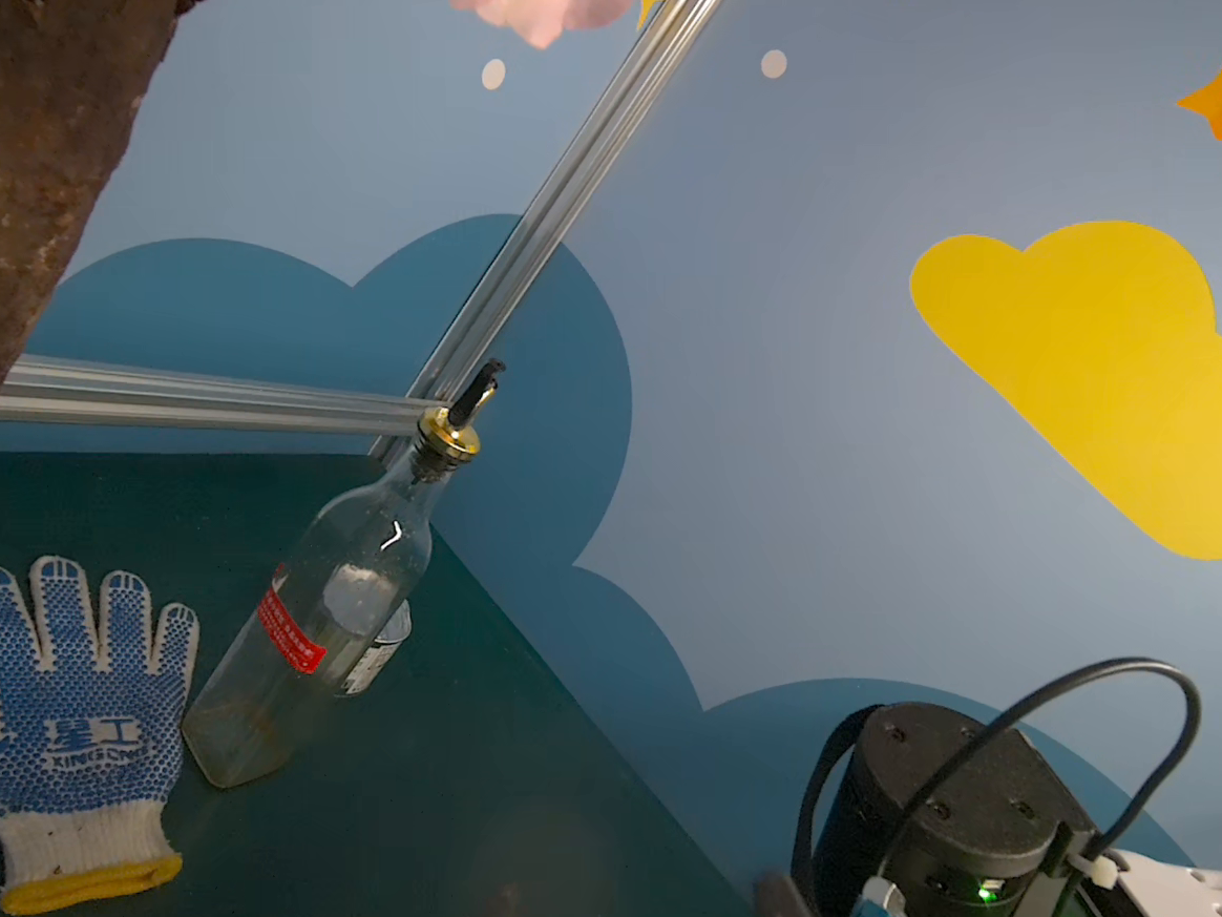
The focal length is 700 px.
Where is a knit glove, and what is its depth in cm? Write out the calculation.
Position in the image: (49, 752)
Opposite edges: (22, 914), (49, 556)
Apparent size = √((49 − 22)² + (914 − 556)²) = 359 px
Actual size ≈ 20.3 cm
Depth = focal length × actual size ÷ apparent size = 700 × 20.3 ÷ 359 = 39.6 cm
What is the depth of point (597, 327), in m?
0.760
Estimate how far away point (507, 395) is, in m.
0.806
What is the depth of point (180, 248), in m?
0.507
